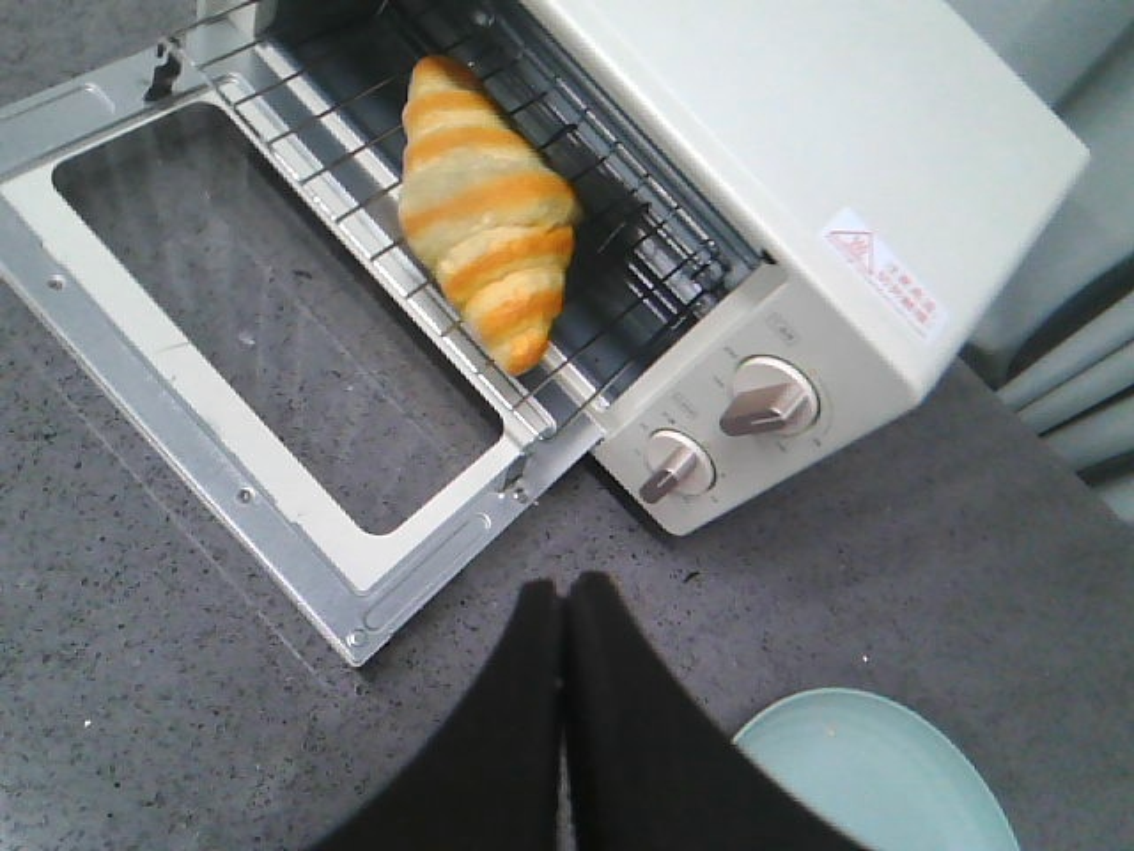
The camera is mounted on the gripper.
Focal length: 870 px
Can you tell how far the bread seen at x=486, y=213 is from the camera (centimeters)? 36.2 cm
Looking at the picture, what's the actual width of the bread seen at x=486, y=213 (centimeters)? 6.6 cm
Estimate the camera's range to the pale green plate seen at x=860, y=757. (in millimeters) 453 mm
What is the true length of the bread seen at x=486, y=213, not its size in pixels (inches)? 4.8 in
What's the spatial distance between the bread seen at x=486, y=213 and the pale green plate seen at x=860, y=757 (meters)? 0.333 m
